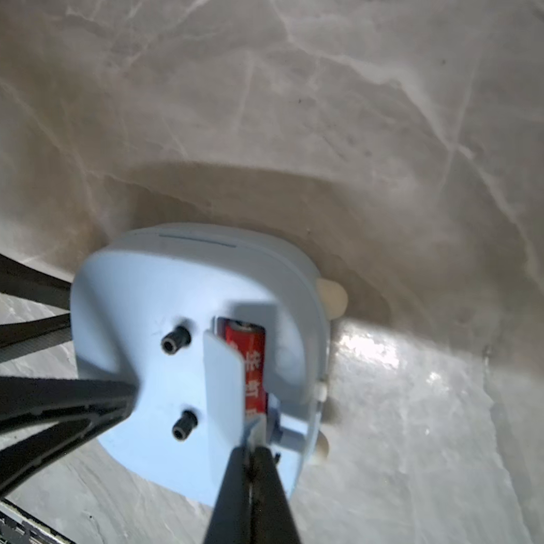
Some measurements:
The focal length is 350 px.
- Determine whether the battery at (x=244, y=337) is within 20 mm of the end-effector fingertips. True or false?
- false
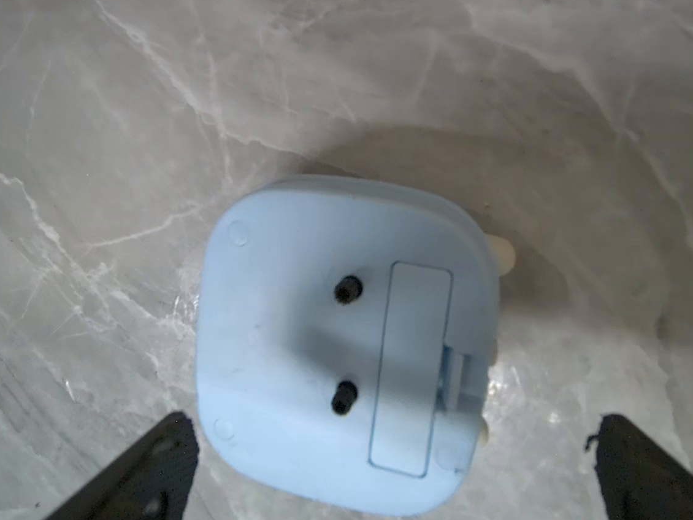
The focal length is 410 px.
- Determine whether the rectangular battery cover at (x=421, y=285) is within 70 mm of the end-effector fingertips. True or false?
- true
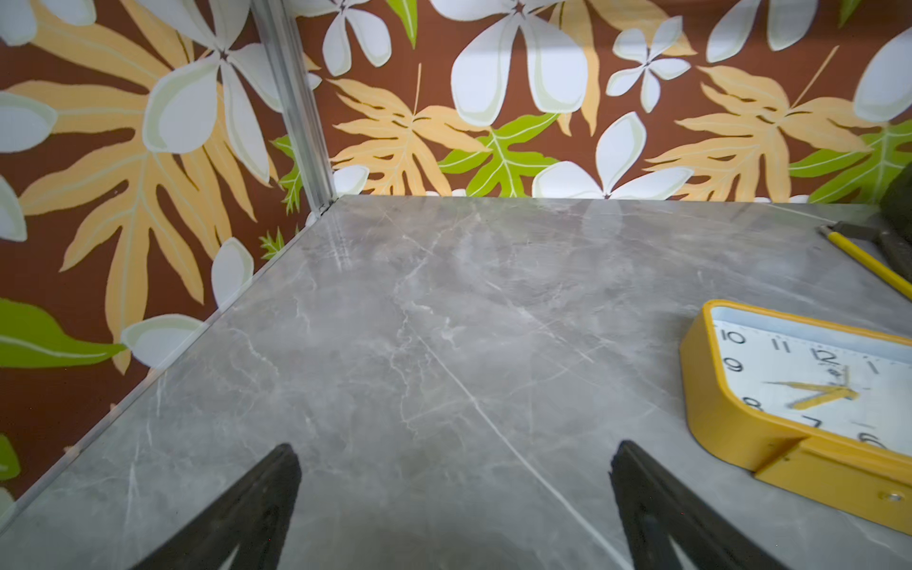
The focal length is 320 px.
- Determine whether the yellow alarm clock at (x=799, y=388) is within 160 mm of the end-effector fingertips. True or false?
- false
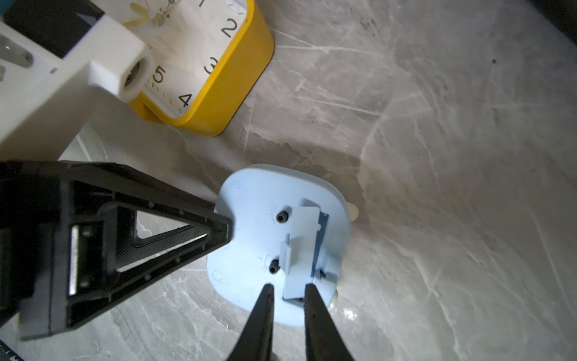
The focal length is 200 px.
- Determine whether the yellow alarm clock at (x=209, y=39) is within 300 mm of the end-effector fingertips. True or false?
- true
